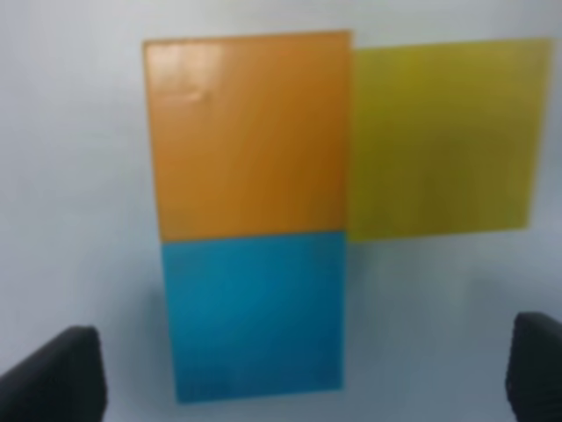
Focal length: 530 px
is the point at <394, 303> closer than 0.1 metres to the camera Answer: No.
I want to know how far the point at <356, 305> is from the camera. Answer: 0.164 metres.
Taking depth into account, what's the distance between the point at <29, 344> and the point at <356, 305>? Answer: 0.101 metres.
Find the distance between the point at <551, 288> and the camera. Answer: 0.171 metres.
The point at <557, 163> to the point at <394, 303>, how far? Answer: 0.065 metres.
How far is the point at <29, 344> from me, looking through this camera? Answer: 0.163 metres.
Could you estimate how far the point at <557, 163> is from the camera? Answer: 0.162 metres.
